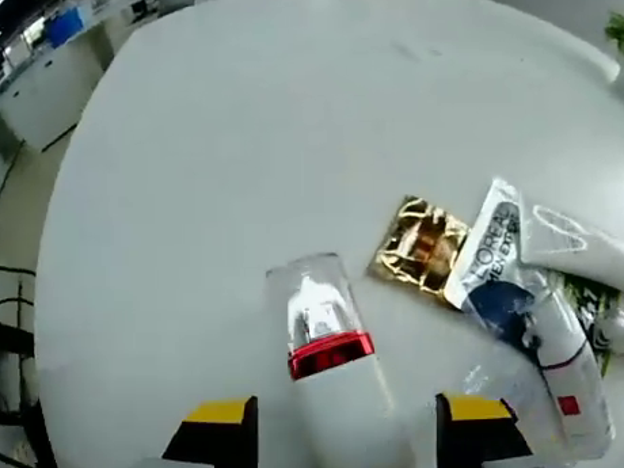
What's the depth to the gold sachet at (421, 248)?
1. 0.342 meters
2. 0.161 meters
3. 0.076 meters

2

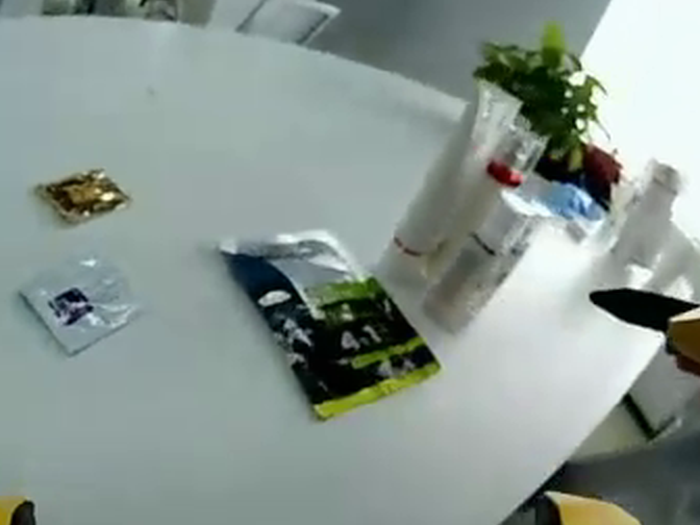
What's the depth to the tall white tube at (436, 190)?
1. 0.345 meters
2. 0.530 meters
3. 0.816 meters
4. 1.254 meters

1

